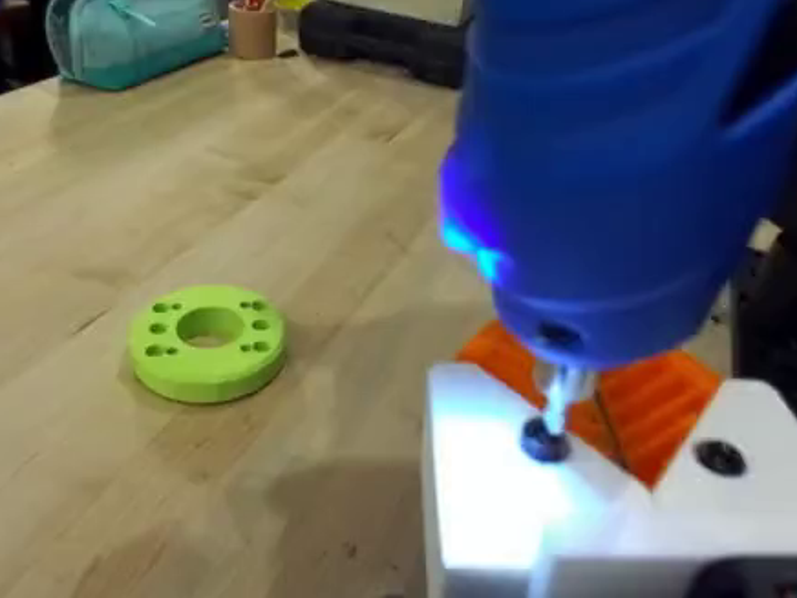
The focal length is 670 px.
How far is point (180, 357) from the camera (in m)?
0.368
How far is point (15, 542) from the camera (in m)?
0.292
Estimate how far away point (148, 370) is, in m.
0.360
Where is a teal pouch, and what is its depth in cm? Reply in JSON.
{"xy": [134, 24], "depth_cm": 72.0}
